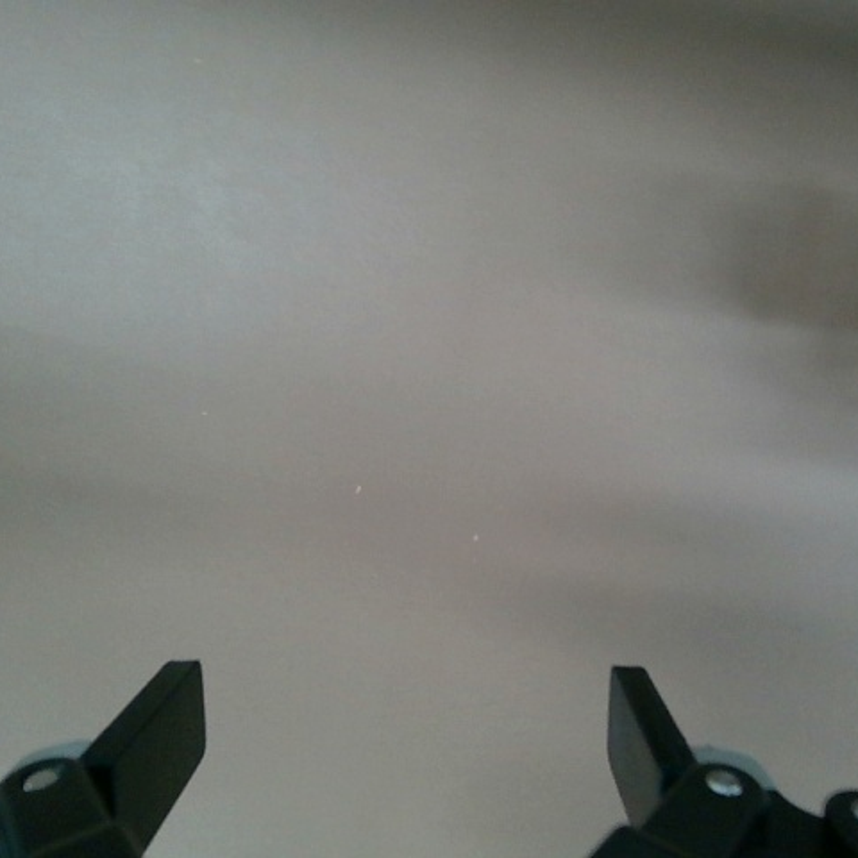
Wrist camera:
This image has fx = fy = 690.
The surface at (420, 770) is 0 millimeters above the tabletop.
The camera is 525 millimeters above the tabletop.
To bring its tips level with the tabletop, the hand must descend 371 millimeters.
